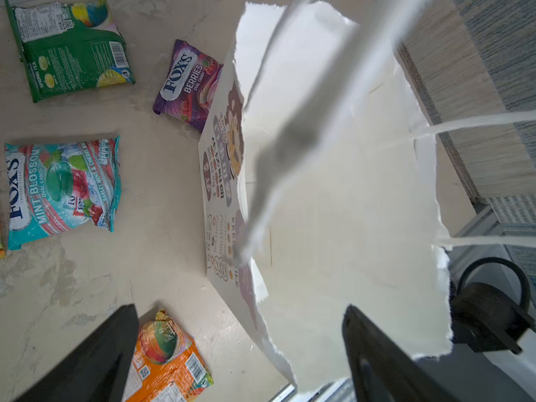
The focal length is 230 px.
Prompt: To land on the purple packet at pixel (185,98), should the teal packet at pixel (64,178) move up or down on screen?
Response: Up

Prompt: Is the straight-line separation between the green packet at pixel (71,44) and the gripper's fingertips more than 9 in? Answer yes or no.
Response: Yes

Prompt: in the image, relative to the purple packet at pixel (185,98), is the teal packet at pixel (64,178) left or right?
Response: Left

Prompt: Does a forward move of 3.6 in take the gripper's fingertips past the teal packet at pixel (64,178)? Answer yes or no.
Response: No

